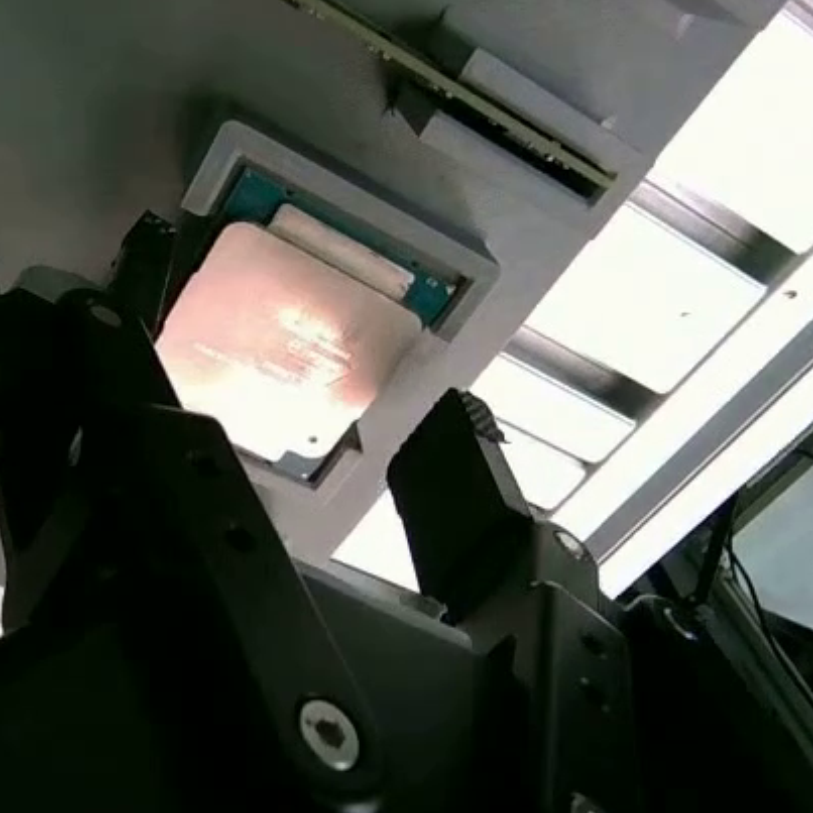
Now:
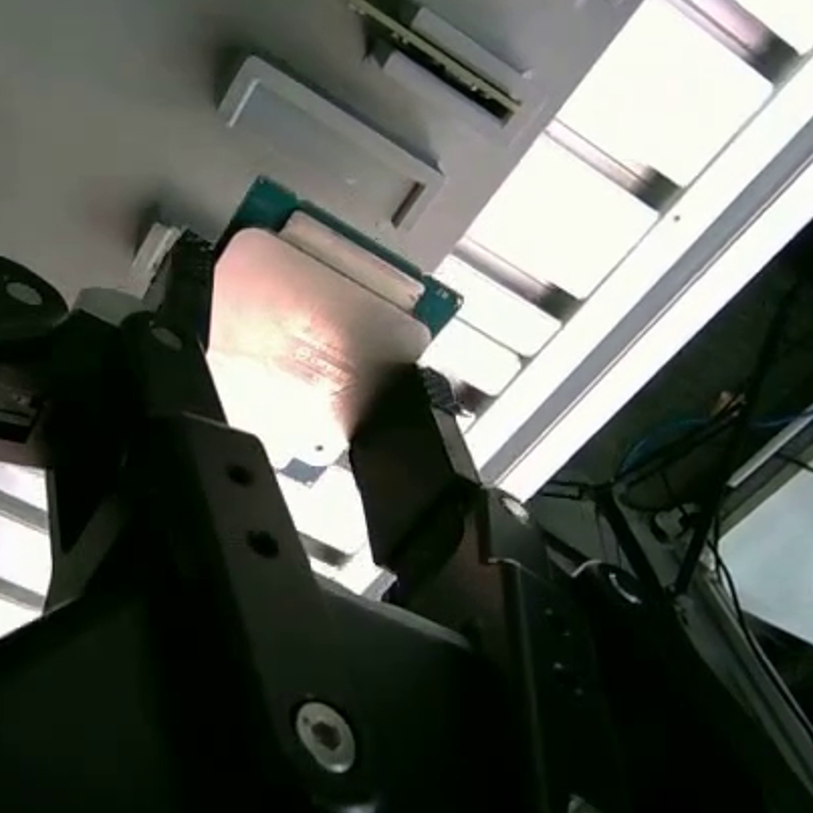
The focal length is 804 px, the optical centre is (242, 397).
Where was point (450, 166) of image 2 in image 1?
[505, 251]
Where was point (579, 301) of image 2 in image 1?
[661, 396]
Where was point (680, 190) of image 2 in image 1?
[797, 258]
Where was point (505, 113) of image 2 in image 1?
[593, 191]
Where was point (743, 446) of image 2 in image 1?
hidden
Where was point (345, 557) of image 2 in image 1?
hidden
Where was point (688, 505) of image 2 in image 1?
hidden
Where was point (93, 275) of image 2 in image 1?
hidden
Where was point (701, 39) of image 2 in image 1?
out of view
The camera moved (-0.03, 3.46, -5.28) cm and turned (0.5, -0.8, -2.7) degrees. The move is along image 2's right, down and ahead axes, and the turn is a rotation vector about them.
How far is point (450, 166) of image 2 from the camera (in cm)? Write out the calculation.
In image 1: (505, 251)
Lens distortion: small
With the camera's turn undone = (505, 251) rotated by (-0.5, 0.8, 2.7) degrees = (524, 270)
Parallax in y = 270 - 166 = 104 px
Pixels from centre = 270 - 397 = -127 px
Depth = (focal length * move down - pixels from centre * move ahead) / parallax = (804 * 3.46 - (-127) * (-5.28)) / 104 = (2781.84 - 670.56) / 104 = 2111.28 / 104 = 20.3 cm
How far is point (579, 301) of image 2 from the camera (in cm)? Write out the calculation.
In image 1: (661, 396)
Lens distortion: small
With the camera's turn undone = (661, 396) rotated by (-0.5, 0.8, 2.7) degrees = (675, 423)
Parallax in y = 423 - 301 = 122 px
Pixels from centre = 423 - 397 = 26 px
Depth = (focal length * move down - pixels from centre * move ahead) / parallax = (804 * 3.46 - 26 * (-5.28)) / 122 = (2781.84 - (-137.28)) / 122 = 2919.12 / 122 = 23.9 cm
